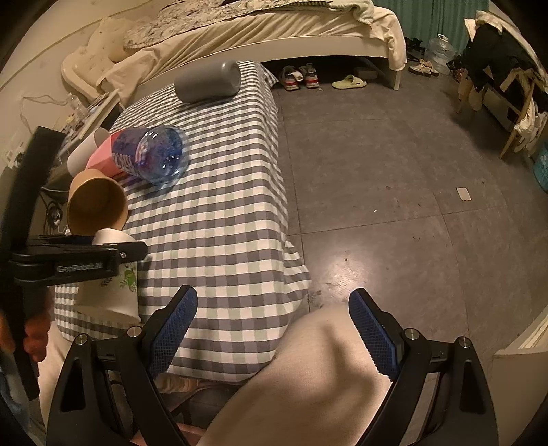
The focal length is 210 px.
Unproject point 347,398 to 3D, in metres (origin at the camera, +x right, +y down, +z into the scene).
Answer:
(0.052, 0.118, 0.107)

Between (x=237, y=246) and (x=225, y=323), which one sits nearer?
(x=225, y=323)

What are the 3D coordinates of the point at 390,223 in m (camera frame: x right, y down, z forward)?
(0.422, -0.024, 0.680)

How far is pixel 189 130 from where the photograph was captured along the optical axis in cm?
27.6

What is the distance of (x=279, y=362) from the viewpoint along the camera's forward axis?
0.453 ft

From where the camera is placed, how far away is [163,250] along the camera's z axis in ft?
0.643

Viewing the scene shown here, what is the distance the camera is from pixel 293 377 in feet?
0.417

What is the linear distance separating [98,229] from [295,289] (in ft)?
0.889

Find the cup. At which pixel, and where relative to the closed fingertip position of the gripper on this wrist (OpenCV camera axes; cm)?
[110,292], offset (-13.7, 1.5, 0.2)

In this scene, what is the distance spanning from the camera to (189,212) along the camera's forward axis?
0.685 ft

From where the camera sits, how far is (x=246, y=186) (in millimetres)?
209

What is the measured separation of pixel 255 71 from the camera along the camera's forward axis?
0.342m

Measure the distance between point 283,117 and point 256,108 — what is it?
85.7 centimetres

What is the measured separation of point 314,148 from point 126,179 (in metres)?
0.795

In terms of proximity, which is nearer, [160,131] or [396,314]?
[160,131]

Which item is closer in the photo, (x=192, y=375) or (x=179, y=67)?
(x=192, y=375)

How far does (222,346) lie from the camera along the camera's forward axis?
14.9 centimetres

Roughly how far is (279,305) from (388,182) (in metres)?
0.788
